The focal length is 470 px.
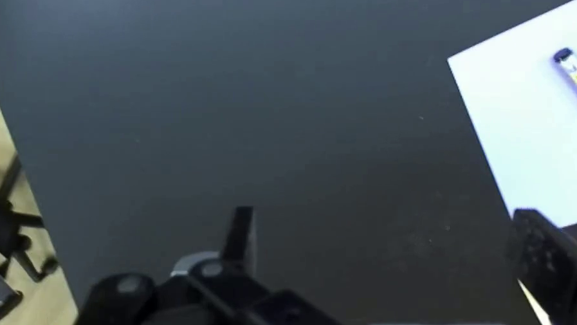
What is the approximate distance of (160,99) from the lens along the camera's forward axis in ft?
2.032

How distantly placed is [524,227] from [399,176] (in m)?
0.456

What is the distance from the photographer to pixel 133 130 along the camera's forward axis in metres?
0.646

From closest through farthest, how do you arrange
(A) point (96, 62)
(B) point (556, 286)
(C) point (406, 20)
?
(B) point (556, 286) < (C) point (406, 20) < (A) point (96, 62)

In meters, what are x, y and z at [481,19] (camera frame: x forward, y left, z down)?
(0.504, -0.206, -0.153)

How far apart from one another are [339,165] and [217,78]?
0.189 meters

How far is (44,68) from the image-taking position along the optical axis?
2.084ft

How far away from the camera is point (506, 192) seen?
1.898ft

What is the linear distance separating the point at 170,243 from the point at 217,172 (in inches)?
6.01

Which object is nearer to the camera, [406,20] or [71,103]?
[406,20]

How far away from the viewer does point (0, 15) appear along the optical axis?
2.028 feet

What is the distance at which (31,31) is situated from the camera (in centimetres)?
61.7

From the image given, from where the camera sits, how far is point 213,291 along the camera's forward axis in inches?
4.17

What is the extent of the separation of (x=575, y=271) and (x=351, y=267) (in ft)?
1.856

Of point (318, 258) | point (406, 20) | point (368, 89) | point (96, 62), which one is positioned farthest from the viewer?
point (318, 258)

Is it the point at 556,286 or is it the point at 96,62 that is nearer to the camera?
the point at 556,286

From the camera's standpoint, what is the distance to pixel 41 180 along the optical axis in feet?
2.343

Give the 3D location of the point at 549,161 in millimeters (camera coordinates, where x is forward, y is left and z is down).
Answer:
(551, -308, -1)

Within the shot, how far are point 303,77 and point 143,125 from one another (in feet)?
0.753

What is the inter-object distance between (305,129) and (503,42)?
24.6cm

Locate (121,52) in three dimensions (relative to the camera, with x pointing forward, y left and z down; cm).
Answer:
(60.4, 21.1, -13.9)

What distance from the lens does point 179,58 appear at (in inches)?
23.27

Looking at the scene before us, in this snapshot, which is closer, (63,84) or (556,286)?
(556,286)
